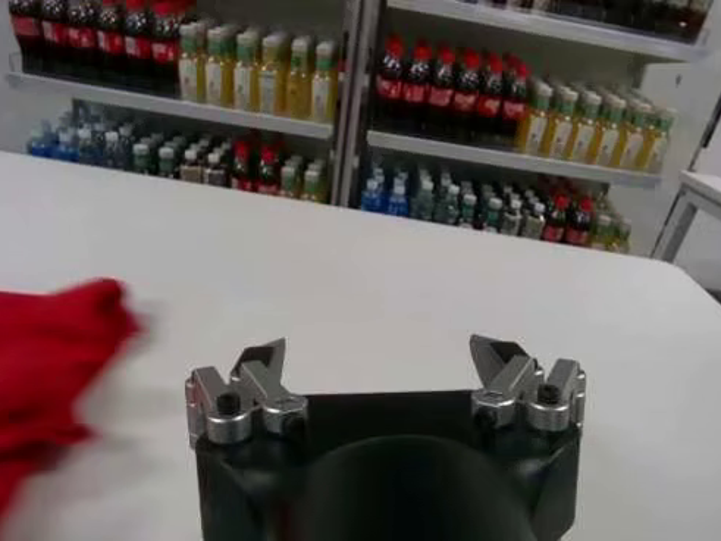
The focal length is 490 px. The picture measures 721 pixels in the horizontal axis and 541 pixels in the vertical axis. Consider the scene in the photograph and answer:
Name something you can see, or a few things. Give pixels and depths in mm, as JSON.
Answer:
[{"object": "shirt", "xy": [3, 382], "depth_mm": 299}]

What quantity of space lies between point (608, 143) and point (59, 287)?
4.622ft

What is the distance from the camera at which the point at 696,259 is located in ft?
6.93

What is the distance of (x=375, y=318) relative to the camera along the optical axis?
42.9 cm

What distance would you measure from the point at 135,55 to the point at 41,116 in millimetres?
497

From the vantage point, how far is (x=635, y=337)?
45.5cm

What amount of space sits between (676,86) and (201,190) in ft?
4.70

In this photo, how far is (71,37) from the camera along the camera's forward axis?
1325 millimetres

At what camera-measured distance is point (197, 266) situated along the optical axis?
466 mm

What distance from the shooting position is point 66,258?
1.475 ft

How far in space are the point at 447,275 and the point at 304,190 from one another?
1030 millimetres

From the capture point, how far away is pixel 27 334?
0.34m

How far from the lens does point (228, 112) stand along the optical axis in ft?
4.45

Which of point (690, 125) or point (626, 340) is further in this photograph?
point (690, 125)

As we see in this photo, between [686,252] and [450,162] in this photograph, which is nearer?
[450,162]

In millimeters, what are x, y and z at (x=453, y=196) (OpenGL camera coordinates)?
(279, 221, -1446)

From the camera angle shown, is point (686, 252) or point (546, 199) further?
point (686, 252)

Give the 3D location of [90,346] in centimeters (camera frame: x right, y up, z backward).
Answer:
(-18.6, -5.2, -34.5)
